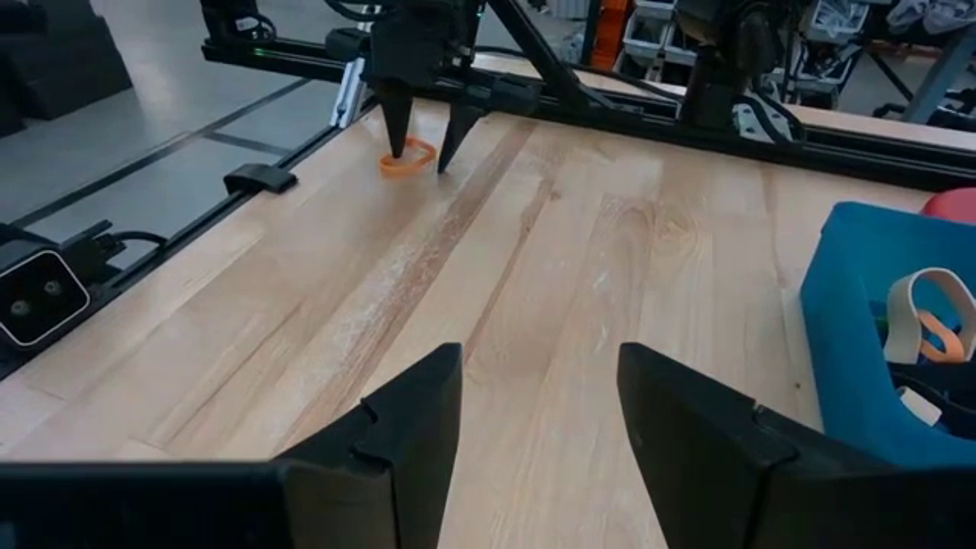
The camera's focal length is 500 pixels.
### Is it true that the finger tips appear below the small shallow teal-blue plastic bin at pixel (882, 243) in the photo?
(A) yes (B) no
A

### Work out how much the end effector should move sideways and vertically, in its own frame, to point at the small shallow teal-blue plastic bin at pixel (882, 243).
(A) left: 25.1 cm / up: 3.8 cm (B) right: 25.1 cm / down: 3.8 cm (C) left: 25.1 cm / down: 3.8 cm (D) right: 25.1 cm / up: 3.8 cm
B

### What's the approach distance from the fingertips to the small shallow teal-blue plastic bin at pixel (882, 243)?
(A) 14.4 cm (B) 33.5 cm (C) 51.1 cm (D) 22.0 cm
D

